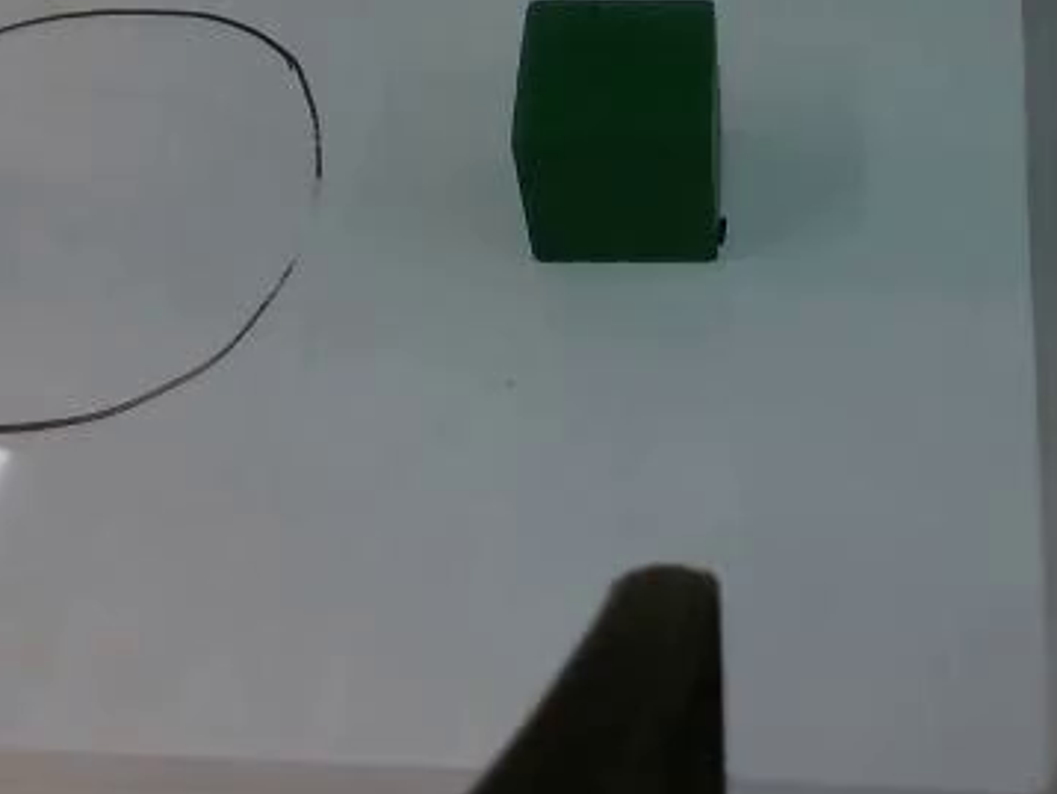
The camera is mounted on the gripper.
Query: Can you tell me if the green cube @ (618, 84) is narrow enough for a gripper that opens to 9.4 cm?
Result: Yes.
Query: Which horizontal direction in the frame leads the hand-drawn black circle to the green cube @ (618, 84)?
Result: Right.
